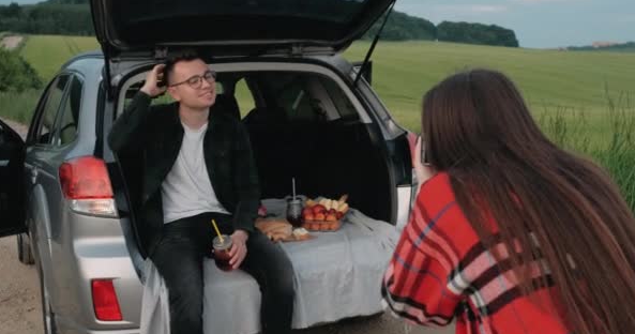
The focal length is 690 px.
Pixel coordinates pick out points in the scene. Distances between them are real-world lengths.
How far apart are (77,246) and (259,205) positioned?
3.14ft

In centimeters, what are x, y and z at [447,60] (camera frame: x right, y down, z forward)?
(803, -660, 4252)

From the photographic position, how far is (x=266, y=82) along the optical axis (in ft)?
15.8

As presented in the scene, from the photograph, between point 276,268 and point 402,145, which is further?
point 402,145

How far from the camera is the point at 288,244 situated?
3578 mm

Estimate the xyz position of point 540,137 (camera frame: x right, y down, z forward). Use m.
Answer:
(0.54, -0.07, 1.68)

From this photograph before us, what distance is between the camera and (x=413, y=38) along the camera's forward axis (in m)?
63.6

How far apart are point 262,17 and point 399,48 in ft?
165

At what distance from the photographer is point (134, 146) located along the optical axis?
10.3 ft

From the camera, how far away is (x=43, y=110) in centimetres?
447

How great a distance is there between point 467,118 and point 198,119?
1977 mm

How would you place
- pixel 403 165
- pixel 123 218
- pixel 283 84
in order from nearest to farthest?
pixel 123 218 → pixel 403 165 → pixel 283 84

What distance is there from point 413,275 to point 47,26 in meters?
64.7

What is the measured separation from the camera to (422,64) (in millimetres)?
40183

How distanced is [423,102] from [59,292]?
1934mm

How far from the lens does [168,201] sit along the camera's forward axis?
3.27 meters

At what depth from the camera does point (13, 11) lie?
65523 mm

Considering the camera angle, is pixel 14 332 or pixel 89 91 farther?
pixel 14 332

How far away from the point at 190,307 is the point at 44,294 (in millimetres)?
1048

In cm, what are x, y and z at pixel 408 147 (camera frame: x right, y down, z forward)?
(49, -11, 367)

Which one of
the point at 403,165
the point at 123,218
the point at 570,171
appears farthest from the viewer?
the point at 403,165

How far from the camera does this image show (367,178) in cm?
392

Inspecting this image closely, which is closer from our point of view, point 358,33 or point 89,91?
point 89,91
